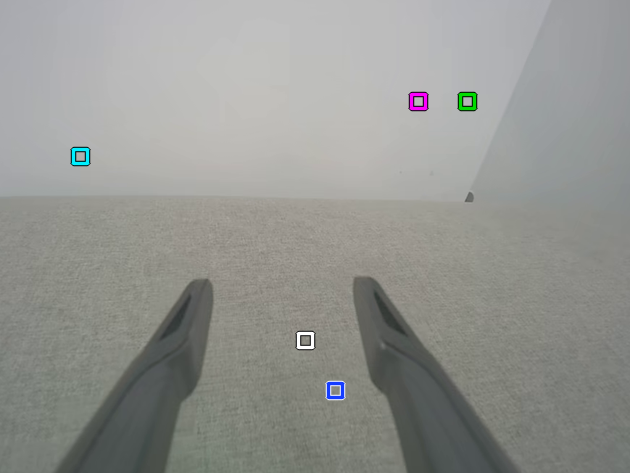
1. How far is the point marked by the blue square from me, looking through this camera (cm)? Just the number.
18.1
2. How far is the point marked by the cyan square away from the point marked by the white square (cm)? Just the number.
49.5
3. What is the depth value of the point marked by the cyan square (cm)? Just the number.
50.6
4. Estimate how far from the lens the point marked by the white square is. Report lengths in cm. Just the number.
20.3
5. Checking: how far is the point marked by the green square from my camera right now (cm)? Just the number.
62.4
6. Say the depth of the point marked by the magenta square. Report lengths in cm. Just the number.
59.9
